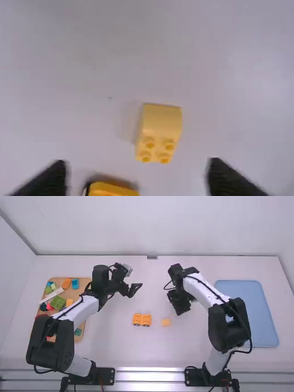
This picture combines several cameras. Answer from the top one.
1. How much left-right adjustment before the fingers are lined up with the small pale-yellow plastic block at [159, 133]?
1.6 centimetres to the right
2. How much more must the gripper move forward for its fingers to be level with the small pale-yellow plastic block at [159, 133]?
6.8 centimetres
